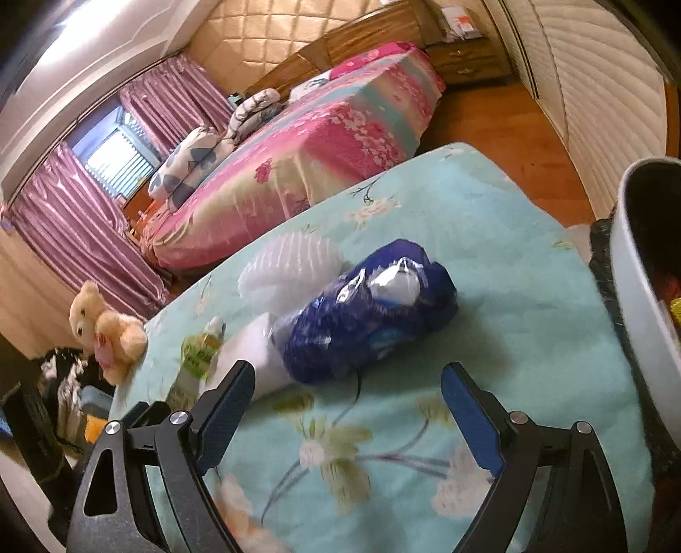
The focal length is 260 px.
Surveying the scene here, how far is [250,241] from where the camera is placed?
0.703m

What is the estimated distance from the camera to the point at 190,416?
6.6cm

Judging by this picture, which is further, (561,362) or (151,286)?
(151,286)

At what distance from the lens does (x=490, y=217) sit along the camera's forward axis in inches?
5.45

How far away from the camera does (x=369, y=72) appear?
831 millimetres

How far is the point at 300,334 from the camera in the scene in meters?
0.124

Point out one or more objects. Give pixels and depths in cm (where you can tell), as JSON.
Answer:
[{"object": "pouch", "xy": [197, 349]}, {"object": "white bin", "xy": [639, 297]}, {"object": "blue wrapper", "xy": [370, 310], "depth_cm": 10.5}]

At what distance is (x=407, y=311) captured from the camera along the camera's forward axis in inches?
4.00

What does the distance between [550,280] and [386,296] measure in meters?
0.084

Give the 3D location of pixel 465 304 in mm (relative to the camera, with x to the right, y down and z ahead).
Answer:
(59, 5, 122)

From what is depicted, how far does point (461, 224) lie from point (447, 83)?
1.839 meters

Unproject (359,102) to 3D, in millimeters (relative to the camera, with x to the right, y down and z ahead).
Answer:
(37, -547, 607)

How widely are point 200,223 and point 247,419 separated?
85.7 cm

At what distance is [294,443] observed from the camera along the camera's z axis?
128 mm

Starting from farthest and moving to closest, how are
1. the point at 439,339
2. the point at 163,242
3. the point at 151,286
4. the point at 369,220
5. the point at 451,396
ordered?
the point at 151,286 → the point at 163,242 → the point at 369,220 → the point at 439,339 → the point at 451,396

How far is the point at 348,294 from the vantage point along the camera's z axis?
111 millimetres

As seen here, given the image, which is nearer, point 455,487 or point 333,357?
point 455,487

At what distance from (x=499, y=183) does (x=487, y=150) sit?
0.939 metres
